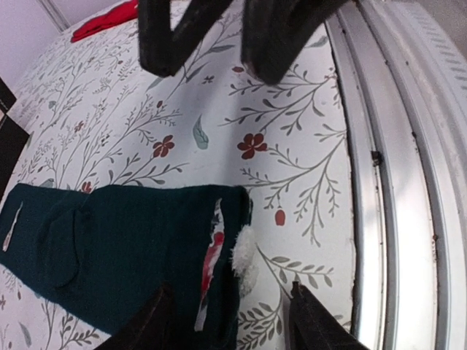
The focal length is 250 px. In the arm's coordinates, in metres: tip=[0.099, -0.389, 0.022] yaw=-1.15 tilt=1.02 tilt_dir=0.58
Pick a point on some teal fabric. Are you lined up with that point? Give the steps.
Teal fabric: at (96, 251)
Going straight down, the gripper lands at: (232, 297)
Gap right in the picture ≈ -0.081 m
Gap up in the picture ≈ 0.021 m
Picture right, in the arm's axes = (cos(yaw), sin(yaw)) = (cos(-1.15), sin(-1.15)) = (0.408, -0.913)
Picture up, in the arm's axes = (-sin(yaw), cos(yaw)) = (0.913, 0.408)
Move = gap right × picture right + gap up × picture up = -0.081 × (0.408, -0.913) + 0.021 × (0.913, 0.408) = (-0.014, 0.083) m
Target = tip + move = (0.099, -0.389) + (-0.014, 0.083) = (0.085, -0.306) m
Length of the move = √((-0.014)² + 0.083²) = 0.084 m
Lined up (within 0.02 m)? 0.084 ≥ 0.02, so no
